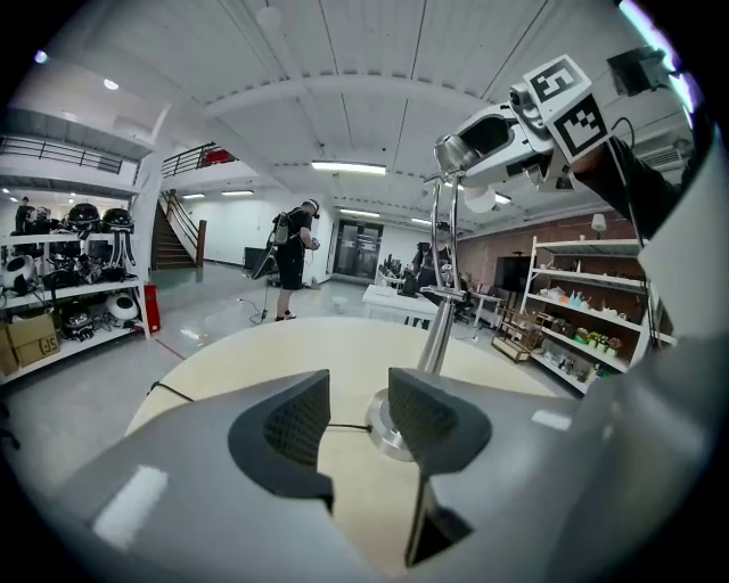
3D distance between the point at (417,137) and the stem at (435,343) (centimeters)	288
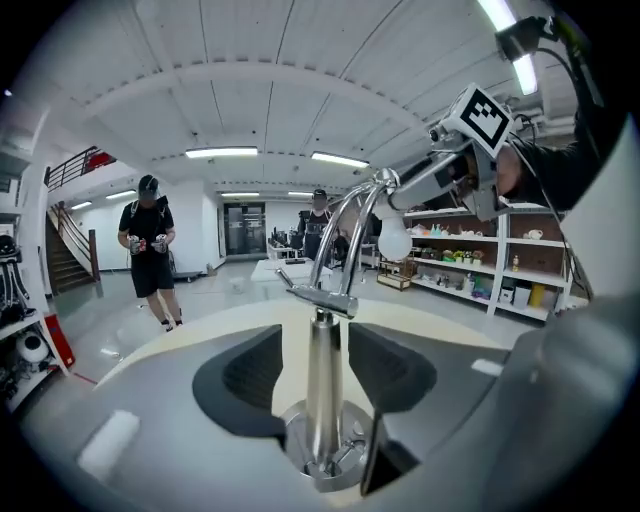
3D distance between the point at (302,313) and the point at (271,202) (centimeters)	454
